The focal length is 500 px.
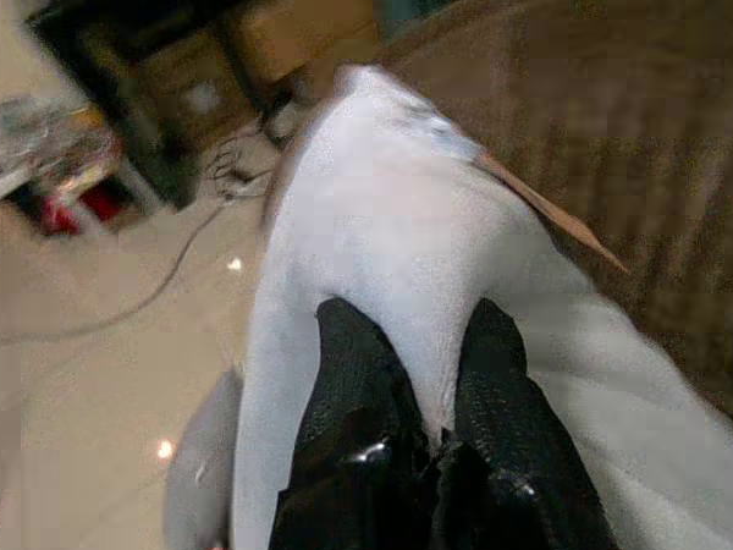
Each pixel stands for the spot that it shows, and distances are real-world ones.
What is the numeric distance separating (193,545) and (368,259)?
2.091ft

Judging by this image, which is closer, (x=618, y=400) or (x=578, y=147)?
(x=618, y=400)

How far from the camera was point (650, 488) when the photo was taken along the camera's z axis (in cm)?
8.5

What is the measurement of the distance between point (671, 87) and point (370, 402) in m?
0.449

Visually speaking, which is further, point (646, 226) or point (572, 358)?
point (646, 226)

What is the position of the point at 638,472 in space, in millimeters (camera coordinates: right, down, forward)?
(48, 35, 87)

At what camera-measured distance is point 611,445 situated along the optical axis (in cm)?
9.1

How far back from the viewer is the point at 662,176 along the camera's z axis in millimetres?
416

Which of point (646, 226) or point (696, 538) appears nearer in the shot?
point (696, 538)

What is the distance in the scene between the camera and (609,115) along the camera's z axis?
43.2 cm

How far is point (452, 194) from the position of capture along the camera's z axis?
92mm

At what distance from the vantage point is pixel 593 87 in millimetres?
437

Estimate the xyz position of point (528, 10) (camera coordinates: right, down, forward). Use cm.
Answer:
(15.7, -25.6, 47.3)

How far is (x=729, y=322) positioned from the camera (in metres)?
0.415

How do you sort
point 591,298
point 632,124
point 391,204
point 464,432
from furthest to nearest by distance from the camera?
point 632,124 > point 591,298 > point 391,204 > point 464,432

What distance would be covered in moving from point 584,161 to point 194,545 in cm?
60.5

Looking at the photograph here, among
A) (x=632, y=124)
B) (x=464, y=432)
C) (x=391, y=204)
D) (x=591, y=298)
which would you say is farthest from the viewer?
(x=632, y=124)

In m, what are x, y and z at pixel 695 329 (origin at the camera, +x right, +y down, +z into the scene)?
(0.298, 0.049, 0.443)

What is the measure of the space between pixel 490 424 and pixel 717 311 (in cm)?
46.0

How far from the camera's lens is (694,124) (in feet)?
1.277

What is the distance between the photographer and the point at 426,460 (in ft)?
0.208

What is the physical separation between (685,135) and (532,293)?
37.9 centimetres

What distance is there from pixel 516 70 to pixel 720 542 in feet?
1.549
